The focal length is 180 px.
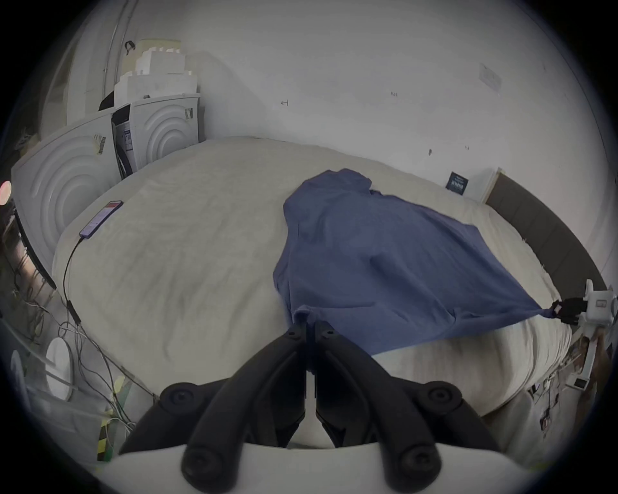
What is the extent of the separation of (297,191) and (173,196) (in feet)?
1.079

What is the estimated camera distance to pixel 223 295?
0.721 feet

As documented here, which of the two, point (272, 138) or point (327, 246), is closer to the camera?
point (327, 246)

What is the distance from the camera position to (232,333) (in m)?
0.185

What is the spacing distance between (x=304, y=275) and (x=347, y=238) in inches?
4.34

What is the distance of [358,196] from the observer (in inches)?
16.59

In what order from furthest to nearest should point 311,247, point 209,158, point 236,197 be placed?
1. point 209,158
2. point 236,197
3. point 311,247

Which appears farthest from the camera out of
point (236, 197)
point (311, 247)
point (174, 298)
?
point (236, 197)

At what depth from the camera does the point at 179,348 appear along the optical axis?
0.155 meters

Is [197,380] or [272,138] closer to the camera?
[197,380]

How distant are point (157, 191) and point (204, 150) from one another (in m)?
0.442

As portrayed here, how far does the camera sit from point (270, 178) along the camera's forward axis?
1.643ft

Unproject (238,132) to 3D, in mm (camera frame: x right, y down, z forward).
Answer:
(-492, -808, 1059)

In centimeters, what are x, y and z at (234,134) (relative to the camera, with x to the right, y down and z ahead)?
(-52.8, -80.5, 107.1)

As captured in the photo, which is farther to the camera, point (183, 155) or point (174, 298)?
point (183, 155)

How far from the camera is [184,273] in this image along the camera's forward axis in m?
0.230

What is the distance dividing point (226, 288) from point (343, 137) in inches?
44.14

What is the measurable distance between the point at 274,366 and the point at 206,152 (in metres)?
0.898

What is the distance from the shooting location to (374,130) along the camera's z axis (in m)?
0.933

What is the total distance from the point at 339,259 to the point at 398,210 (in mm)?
249

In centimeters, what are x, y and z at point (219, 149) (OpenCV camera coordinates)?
(-42.8, -47.0, 72.4)

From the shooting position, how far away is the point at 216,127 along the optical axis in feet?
3.423

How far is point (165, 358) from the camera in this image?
0.141m
